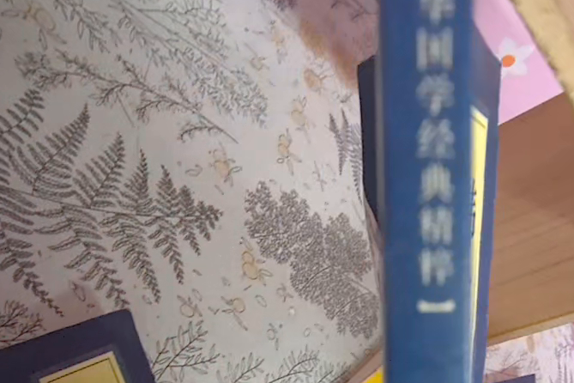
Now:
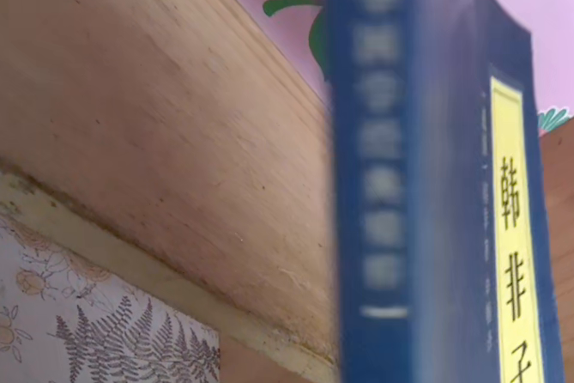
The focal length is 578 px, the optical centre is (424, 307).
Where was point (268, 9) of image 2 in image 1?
out of view
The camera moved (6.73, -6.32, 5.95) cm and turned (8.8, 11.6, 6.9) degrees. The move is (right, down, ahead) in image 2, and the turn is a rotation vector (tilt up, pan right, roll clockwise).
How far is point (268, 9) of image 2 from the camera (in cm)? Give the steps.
Match in image 1: out of view, so can't triangulate
Depth by eye ≈ 48.8 cm
